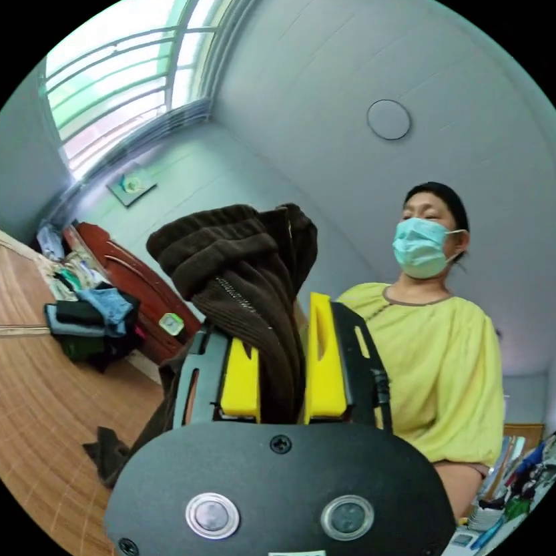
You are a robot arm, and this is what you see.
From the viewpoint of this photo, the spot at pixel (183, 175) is 1795 mm away.
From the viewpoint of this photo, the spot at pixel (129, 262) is 1312 mm away.
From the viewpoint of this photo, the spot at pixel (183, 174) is 1794 mm away.
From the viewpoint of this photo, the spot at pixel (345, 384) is 64 mm away.
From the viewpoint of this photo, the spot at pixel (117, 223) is 1432 mm away.
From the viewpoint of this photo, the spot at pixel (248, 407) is 57 mm away.
